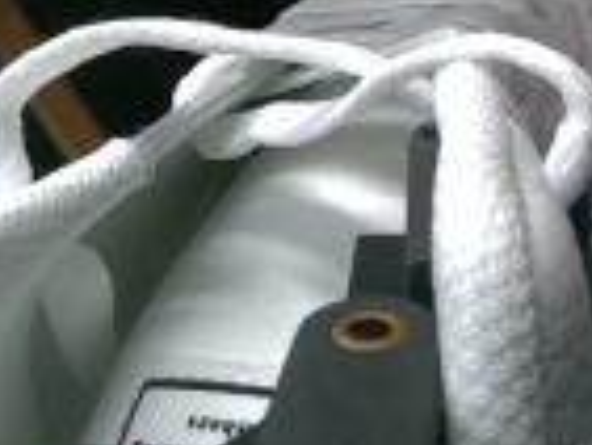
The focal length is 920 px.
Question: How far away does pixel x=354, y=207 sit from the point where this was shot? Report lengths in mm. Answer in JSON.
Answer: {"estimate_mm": 133}

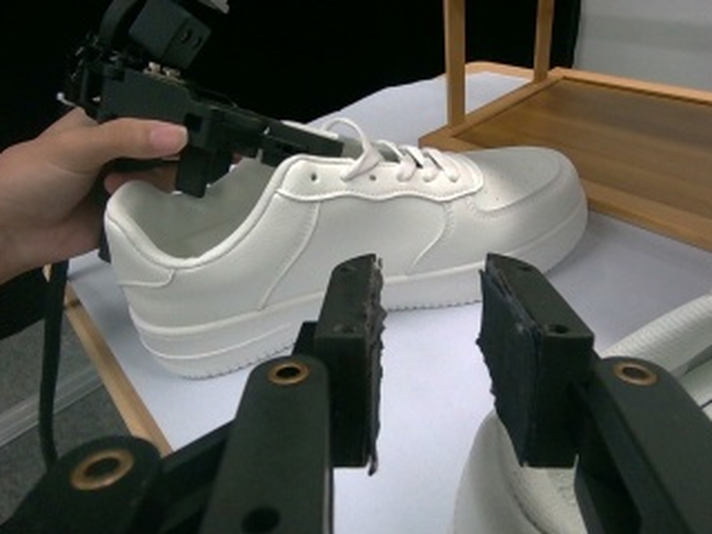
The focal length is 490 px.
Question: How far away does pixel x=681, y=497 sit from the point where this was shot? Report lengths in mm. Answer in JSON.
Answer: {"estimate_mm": 48}

